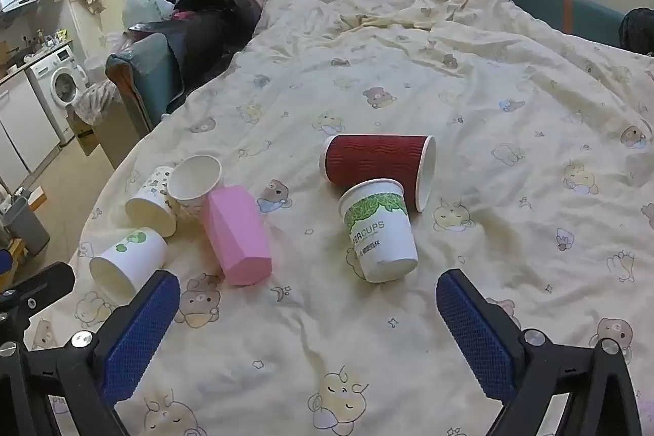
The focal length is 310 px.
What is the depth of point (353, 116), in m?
0.519
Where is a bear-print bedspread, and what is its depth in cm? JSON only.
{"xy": [296, 383], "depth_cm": 21.5}
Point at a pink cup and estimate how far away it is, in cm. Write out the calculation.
Pixel: (231, 218)
Opposite edges: (212, 245), (262, 224)
Apparent span = √((262 - 212)² + (245 - 224)²) = 54 px
Actual span ≈ 5.6 cm
Depth = focal length · actual span / apparent span = 310 · 5.6 / 54 = 32.1 cm
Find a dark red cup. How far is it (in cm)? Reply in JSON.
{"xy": [349, 159], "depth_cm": 35.4}
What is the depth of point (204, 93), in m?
0.637
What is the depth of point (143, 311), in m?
0.081
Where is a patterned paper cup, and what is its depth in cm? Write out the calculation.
Pixel: (372, 209)
Opposite edges: (366, 181), (388, 280)
Apparent span = √((388 - 366)² + (280 - 181)²) = 101 px
Actual span ≈ 9.7 cm
Depth = focal length · actual span / apparent span = 310 · 9.7 / 101 = 29.8 cm
